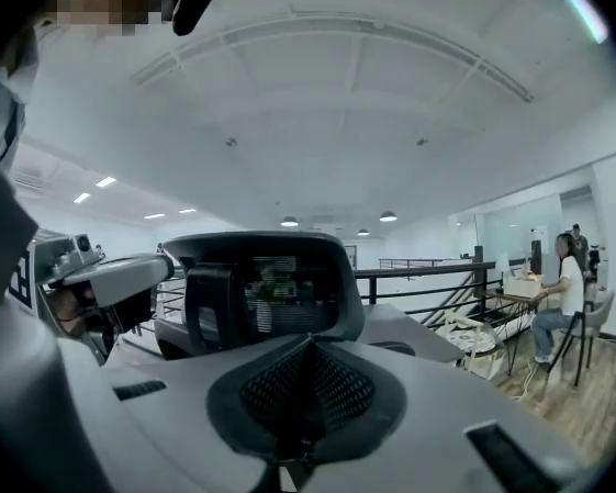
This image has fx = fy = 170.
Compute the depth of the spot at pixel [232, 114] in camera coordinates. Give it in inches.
86.0 in
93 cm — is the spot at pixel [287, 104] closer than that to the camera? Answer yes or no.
No
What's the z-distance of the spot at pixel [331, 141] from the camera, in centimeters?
299.6 cm
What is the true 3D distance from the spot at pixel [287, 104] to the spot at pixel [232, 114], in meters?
0.918 m
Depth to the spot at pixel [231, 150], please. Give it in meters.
3.100 m
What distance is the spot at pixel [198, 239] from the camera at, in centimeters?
19.7 cm
